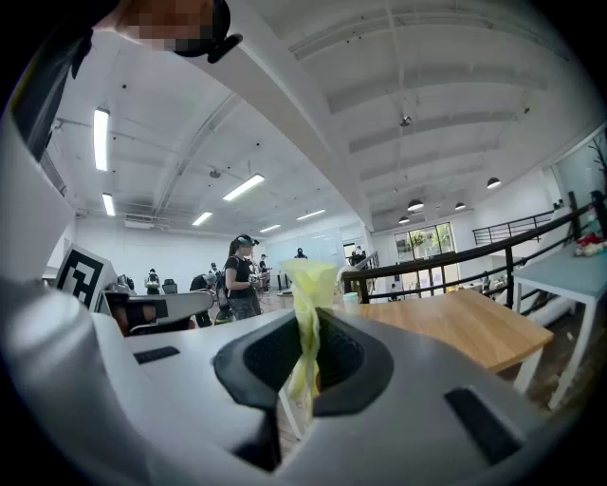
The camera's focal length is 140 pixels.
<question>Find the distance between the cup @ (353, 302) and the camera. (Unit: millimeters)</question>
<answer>795 millimeters.</answer>
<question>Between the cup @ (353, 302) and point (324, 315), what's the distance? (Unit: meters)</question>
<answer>0.822 meters.</answer>
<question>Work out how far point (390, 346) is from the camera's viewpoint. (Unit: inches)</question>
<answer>2.0 inches.</answer>
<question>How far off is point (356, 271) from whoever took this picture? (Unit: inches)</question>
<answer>48.6 inches.</answer>
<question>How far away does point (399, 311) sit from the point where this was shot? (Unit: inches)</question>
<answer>30.6 inches.</answer>
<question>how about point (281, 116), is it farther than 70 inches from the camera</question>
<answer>No.</answer>
